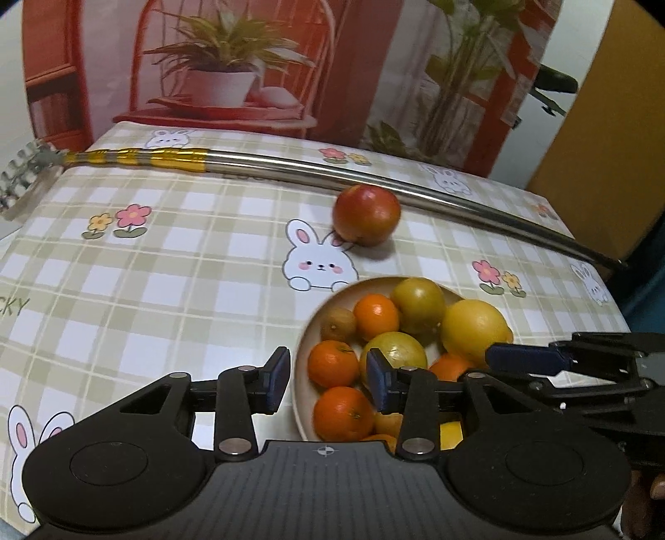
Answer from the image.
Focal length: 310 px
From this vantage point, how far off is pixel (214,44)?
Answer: About 17.5 in from the camera.
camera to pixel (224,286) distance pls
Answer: I'd say 10.0 in.
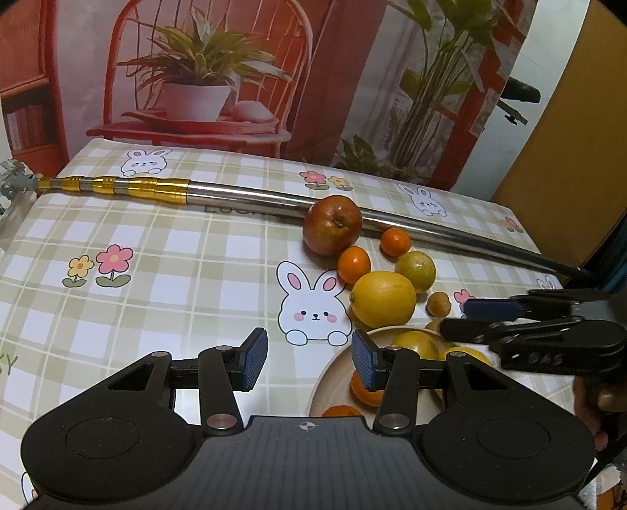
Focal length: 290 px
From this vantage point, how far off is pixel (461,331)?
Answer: About 7.3 in from the camera.
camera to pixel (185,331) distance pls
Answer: I'd say 8.9 in.
